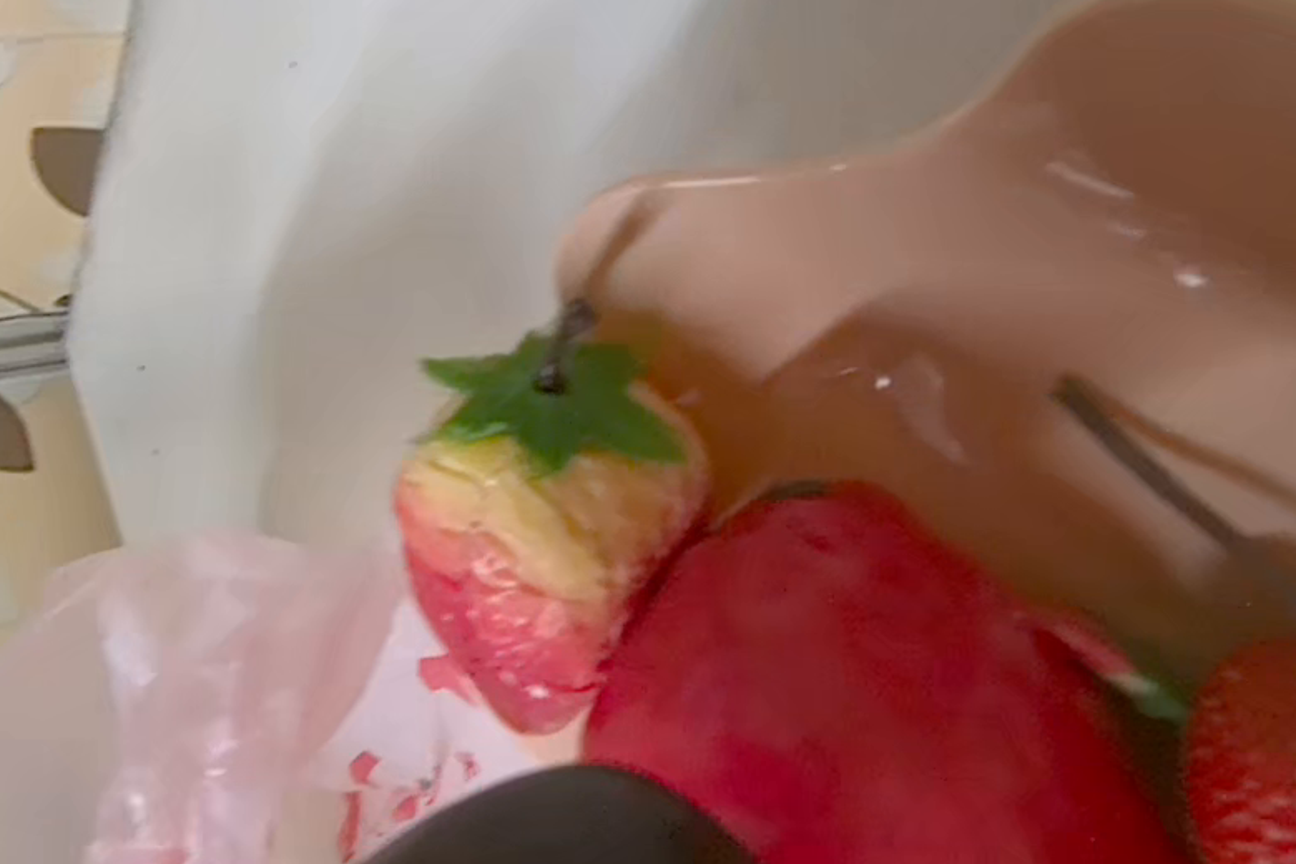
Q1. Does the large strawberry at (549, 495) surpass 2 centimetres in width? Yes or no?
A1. yes

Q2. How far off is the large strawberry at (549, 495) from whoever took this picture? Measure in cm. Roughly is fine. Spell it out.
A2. seventeen centimetres

